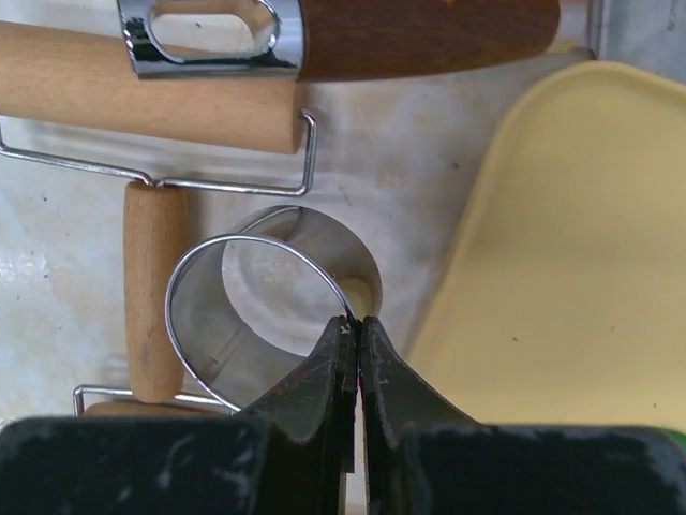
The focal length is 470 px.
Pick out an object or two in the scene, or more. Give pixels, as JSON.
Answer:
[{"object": "metal ring cutter", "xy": [237, 311]}]

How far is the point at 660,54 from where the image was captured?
0.16 m

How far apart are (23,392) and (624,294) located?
28.0 centimetres

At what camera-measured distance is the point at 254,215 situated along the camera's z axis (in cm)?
18.2

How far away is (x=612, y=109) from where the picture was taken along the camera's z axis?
16.3cm

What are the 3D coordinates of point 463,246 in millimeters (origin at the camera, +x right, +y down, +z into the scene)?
(49, -5, 184)

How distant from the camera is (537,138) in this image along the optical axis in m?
0.17

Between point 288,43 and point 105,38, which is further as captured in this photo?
point 105,38

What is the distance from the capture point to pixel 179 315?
6.57 inches

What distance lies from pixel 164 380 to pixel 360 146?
12.6cm

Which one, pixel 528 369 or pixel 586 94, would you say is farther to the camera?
pixel 528 369

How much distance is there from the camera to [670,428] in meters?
0.21

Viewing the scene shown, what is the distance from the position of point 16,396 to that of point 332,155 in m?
0.19

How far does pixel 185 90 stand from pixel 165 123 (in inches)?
0.51

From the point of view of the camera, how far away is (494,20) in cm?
11.5

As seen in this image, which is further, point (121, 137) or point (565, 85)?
point (121, 137)

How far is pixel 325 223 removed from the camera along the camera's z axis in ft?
0.59

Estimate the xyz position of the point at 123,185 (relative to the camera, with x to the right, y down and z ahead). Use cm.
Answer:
(-8.7, -2.9, 18.9)
